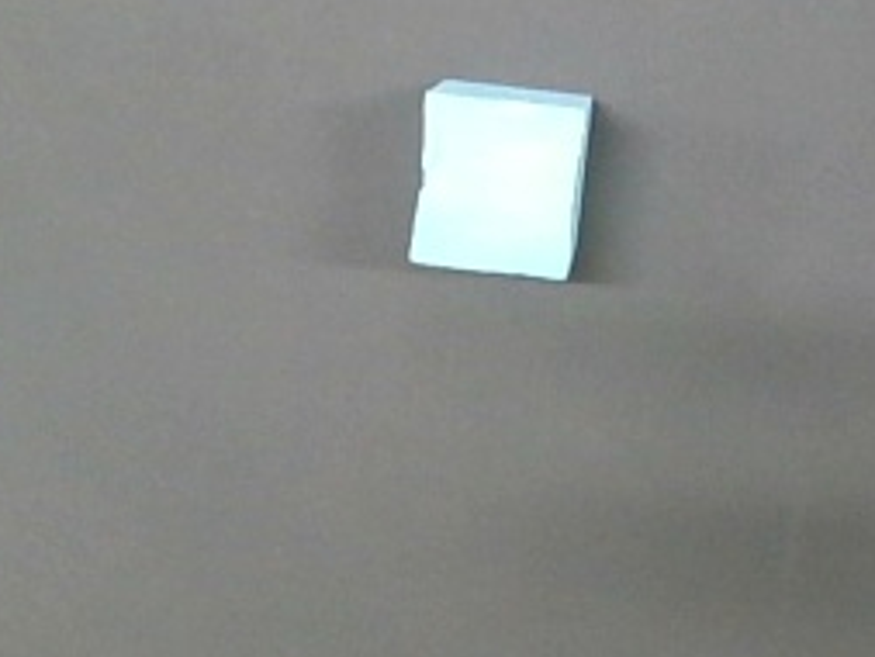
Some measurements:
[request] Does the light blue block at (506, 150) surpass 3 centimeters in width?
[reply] Yes.
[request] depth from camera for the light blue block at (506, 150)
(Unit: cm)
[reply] 47.3
